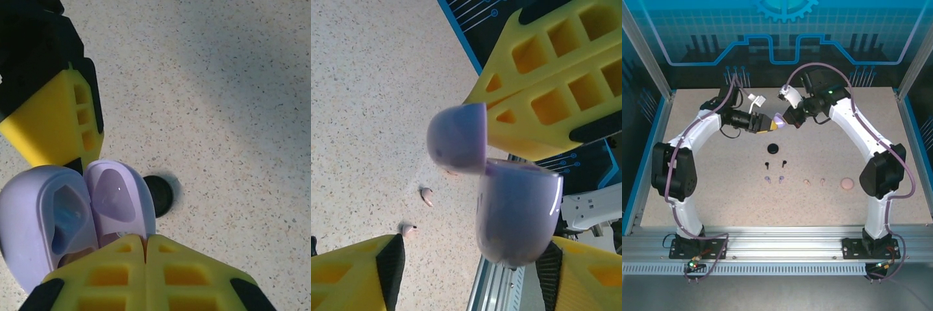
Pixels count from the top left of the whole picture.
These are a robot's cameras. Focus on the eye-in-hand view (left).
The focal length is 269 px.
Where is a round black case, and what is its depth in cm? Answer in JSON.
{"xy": [158, 195], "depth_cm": 30.1}
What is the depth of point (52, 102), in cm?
12.7
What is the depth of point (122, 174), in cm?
9.0
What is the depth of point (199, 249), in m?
0.298
